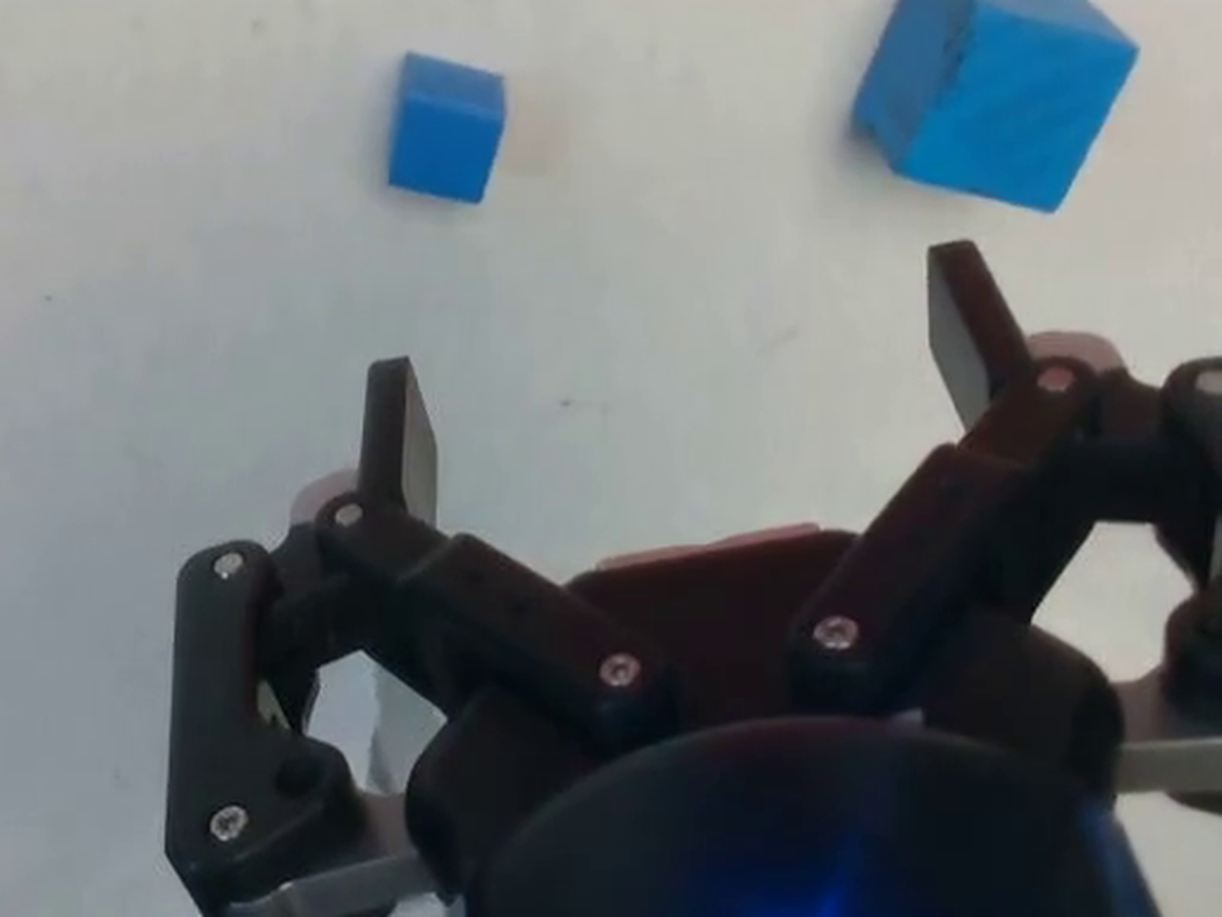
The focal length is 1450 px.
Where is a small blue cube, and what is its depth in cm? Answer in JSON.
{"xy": [447, 125], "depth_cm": 40.7}
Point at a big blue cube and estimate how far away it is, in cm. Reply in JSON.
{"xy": [996, 75], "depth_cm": 38.3}
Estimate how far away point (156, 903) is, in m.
0.658
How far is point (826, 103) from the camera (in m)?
0.437
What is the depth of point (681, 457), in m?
0.514
